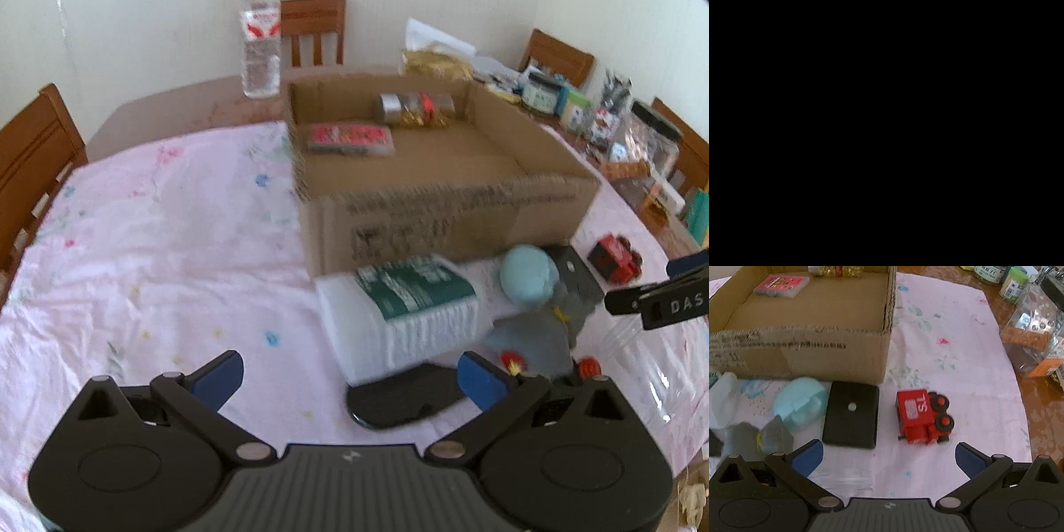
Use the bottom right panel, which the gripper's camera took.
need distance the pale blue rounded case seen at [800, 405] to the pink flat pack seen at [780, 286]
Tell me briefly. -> 22.1 centimetres
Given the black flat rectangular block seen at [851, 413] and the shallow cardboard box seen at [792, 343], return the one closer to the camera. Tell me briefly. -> The shallow cardboard box is nearer.
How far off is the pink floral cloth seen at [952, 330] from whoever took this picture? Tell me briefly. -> The camera is 28.4 centimetres from the pink floral cloth seen at [952, 330].
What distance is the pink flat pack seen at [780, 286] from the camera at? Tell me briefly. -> Somewhere near 26.1 centimetres.
